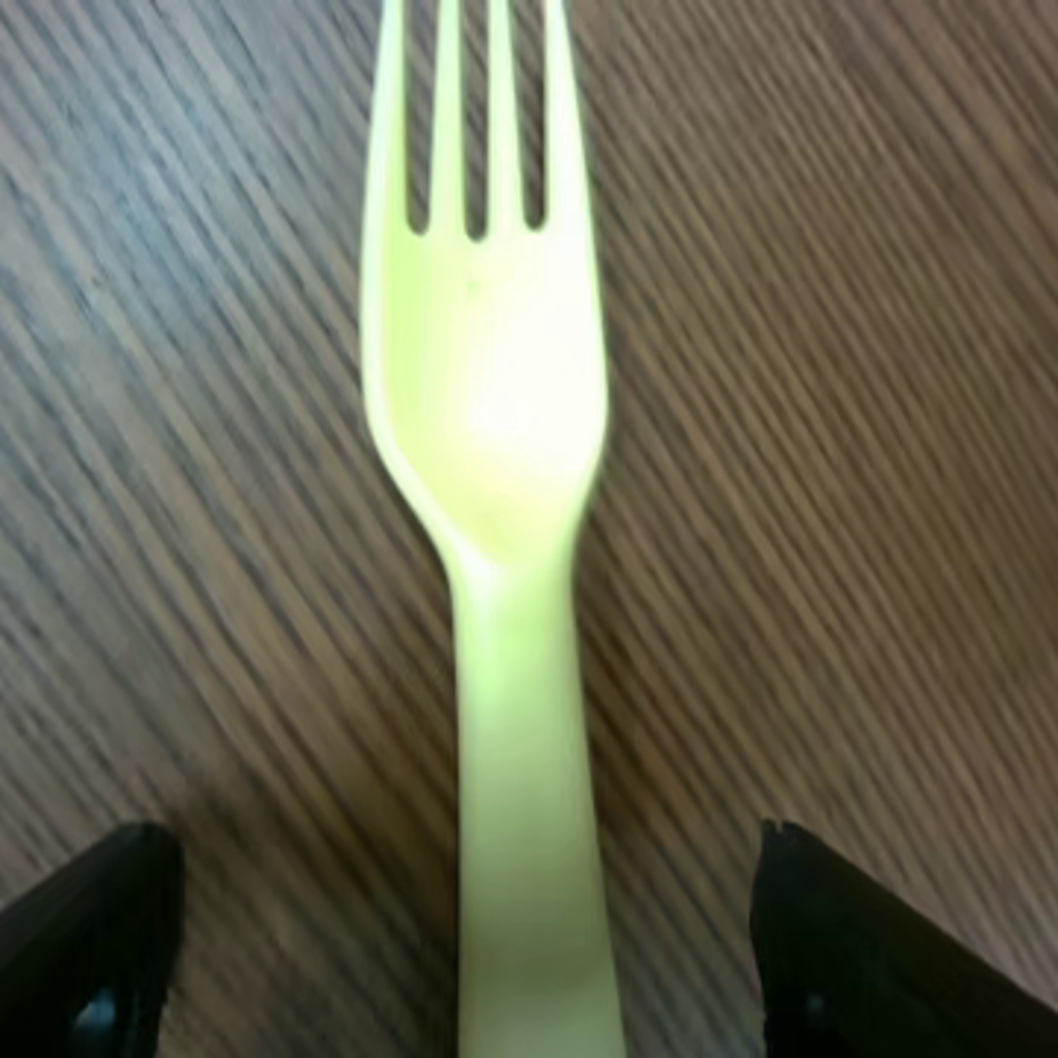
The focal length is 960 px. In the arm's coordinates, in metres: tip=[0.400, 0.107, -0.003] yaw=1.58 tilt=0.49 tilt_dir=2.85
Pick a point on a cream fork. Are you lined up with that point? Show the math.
Cream fork: pixel (483, 324)
Where the gripper would land: (450, 847)
Error right in the picture ~ 0.003 m
Error up in the picture ~ 0.056 m
Picture right, in the arm's axes = (cos(yaw), sin(yaw)) = (cos(1.58), sin(1.58)) = (-0.009, 1.000)
Picture up, in the arm's axes = (-sin(yaw), cos(yaw)) = (-1.000, -0.009)
Move = error right * picture right + error up * picture up = 0.003 * (-0.009, 1.000) + 0.056 * (-1.000, -0.009) = (-0.056, 0.002) m
Target = tip + move = (0.400, 0.107) + (-0.056, 0.002) = (0.344, 0.109) m
Distance to move = sqrt((-0.056)**2 + 0.002**2) = 0.056 m
Lined up (within 0.02 m)? 0.056 >= 0.02, so no
